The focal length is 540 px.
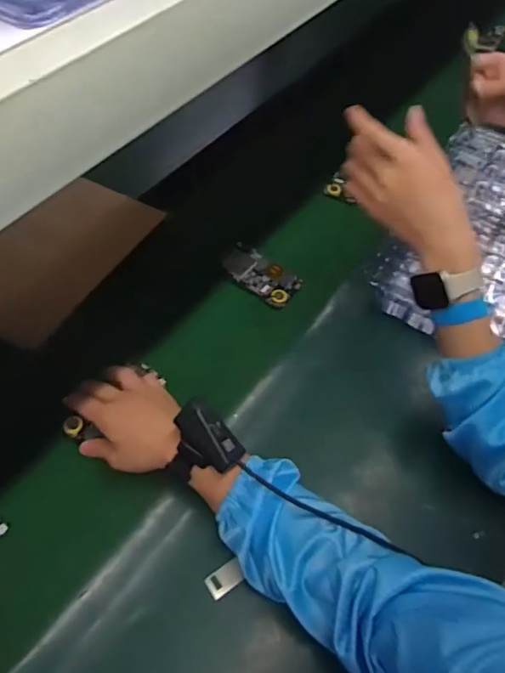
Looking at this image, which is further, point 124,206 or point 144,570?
point 124,206

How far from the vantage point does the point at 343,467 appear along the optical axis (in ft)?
2.07

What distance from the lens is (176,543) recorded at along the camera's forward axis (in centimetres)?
54.4

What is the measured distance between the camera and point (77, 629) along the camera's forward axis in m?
0.51

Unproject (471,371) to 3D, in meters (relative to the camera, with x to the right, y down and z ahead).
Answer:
(0.214, 0.034, 0.526)

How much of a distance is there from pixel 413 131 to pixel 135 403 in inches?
15.79

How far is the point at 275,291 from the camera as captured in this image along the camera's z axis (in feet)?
2.45

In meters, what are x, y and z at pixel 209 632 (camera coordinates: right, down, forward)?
(-0.042, 0.287, 0.521)

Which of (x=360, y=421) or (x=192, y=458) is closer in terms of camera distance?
(x=192, y=458)

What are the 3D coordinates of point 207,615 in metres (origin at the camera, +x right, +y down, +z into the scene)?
(-0.044, 0.272, 0.525)

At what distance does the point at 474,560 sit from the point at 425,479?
0.312ft

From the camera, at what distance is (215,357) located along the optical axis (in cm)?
69.5

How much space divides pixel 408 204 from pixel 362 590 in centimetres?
34.8

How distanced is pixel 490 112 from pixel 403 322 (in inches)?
11.80

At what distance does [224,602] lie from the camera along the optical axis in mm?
528

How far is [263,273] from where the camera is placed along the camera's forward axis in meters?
0.76

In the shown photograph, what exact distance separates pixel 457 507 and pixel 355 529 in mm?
165

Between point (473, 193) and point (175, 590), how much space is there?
0.69m

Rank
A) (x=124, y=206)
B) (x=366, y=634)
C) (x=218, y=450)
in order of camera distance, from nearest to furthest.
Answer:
(x=366, y=634), (x=218, y=450), (x=124, y=206)

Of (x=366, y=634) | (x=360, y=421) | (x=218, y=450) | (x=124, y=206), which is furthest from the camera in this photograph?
(x=124, y=206)

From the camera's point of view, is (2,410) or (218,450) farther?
(2,410)

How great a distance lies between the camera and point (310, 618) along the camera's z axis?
476 mm

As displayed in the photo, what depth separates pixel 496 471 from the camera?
21.30 inches
